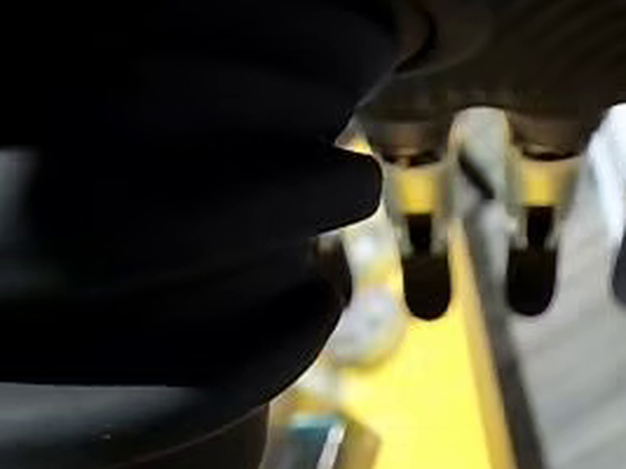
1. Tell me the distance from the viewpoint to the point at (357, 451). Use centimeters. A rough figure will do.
Approximately 59 cm.
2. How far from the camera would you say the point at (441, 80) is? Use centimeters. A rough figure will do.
Approximately 8 cm.
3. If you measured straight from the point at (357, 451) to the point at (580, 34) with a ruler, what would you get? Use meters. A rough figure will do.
Approximately 0.55 m.
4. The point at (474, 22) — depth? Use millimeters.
Approximately 65 mm.
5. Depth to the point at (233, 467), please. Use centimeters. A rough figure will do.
Approximately 6 cm.
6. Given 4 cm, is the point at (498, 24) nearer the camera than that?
No.
